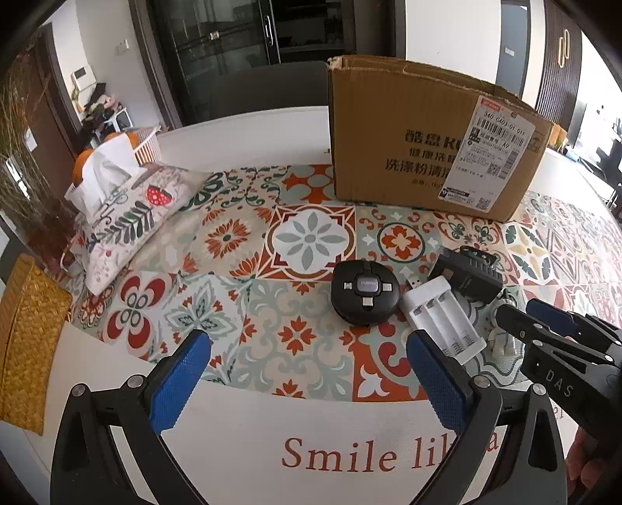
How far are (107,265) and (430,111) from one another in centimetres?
37.1

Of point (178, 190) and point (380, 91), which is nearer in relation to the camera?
point (380, 91)

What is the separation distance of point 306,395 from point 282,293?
0.090 m

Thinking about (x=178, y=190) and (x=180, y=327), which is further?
(x=178, y=190)

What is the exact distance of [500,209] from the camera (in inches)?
8.41

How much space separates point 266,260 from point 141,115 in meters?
1.862

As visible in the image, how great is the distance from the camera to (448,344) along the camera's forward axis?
0.156 meters

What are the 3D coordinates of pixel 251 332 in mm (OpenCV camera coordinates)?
(-47, 57, 189)

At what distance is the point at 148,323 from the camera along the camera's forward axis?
201 millimetres

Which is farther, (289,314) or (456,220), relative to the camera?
(456,220)

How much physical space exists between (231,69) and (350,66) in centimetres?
139.0

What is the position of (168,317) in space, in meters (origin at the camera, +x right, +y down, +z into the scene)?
(-0.138, 0.053, 0.203)

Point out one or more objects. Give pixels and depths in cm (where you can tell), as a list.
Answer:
- woven yellow box [27,338]
- tissue pouch [128,218]: 22.9 cm
- round black gadget [365,296]: 17.0 cm
- cardboard box [423,131]: 17.2 cm
- white battery charger [443,320]: 16.9 cm
- black bike light [463,273]: 17.3 cm

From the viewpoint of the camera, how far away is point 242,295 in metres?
0.211

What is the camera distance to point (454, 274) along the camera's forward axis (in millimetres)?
179

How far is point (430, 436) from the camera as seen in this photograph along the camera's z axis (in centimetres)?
12.4

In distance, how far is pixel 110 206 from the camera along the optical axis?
22.1 centimetres

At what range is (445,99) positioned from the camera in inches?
5.48
